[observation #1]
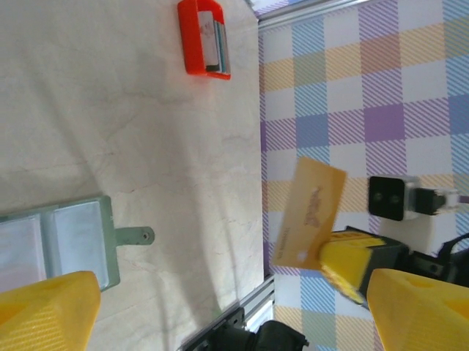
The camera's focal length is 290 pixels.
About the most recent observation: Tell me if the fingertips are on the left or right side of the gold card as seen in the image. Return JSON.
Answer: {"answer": "left"}
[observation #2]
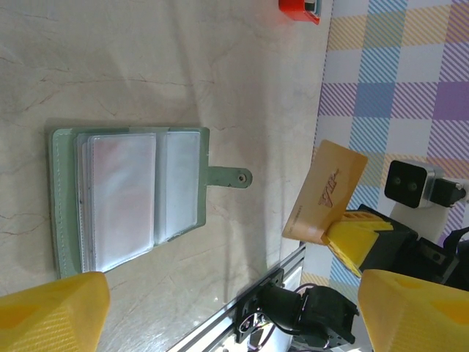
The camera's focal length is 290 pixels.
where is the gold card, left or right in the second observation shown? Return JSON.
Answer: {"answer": "right"}
